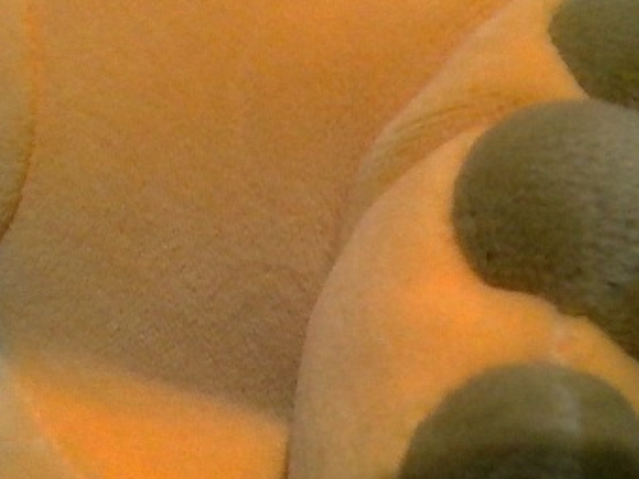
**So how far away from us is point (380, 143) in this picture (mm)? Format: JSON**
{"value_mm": 69}

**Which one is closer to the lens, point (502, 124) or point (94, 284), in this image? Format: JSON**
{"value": "point (502, 124)"}

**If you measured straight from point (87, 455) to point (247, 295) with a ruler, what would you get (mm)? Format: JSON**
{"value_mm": 33}

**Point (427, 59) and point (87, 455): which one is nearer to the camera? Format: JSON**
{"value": "point (427, 59)"}

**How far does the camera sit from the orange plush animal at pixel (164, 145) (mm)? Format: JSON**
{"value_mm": 91}

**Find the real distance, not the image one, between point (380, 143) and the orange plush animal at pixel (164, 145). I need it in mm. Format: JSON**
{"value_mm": 33}

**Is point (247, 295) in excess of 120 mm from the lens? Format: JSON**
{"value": false}

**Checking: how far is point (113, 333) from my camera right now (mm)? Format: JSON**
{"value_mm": 98}

